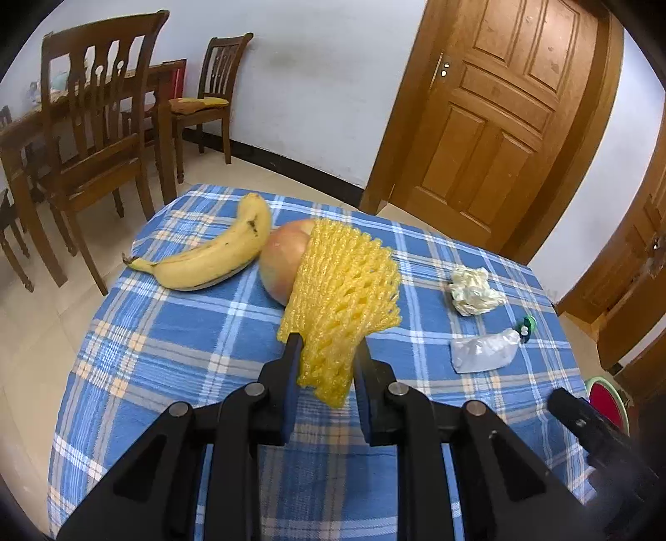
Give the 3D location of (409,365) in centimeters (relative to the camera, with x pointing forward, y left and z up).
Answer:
(18.6, -6.3, -7.0)

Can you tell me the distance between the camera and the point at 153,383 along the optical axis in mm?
127

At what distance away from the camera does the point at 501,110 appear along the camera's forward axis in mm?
883

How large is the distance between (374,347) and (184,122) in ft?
4.76

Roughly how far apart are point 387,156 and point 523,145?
0.77 m

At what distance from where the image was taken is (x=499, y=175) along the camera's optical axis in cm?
109.3

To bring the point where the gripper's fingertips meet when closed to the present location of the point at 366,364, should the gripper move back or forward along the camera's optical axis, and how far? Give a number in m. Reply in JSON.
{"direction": "back", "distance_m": 0.037}

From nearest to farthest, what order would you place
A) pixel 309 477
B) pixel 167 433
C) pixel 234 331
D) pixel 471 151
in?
pixel 167 433, pixel 309 477, pixel 234 331, pixel 471 151

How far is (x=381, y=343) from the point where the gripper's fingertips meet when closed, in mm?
78

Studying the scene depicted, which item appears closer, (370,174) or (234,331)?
(234,331)

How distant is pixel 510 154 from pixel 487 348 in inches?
53.55

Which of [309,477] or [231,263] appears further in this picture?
[231,263]

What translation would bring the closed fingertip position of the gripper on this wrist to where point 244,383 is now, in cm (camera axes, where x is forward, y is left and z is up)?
(1.7, 5.5, -3.4)

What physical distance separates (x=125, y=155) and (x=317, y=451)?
956 mm

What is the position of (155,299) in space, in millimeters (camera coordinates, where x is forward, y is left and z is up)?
(170, 139, -19)

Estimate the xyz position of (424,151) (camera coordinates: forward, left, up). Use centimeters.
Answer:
(125.5, -53.6, 70.5)

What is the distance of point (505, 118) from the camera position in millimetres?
898

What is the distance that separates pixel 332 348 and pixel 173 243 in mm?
194

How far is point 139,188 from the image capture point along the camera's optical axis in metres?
0.72

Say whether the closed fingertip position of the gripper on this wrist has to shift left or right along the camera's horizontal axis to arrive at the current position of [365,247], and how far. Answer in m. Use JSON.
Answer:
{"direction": "right", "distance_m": 0.020}

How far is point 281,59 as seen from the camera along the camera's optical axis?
103.9cm

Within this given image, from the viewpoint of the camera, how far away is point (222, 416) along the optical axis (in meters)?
0.06

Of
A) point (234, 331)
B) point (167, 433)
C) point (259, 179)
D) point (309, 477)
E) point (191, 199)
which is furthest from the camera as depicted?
point (259, 179)

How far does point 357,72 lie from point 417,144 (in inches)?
20.97

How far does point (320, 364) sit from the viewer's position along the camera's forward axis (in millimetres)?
106

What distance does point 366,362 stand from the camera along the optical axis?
95mm

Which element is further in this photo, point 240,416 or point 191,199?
point 191,199
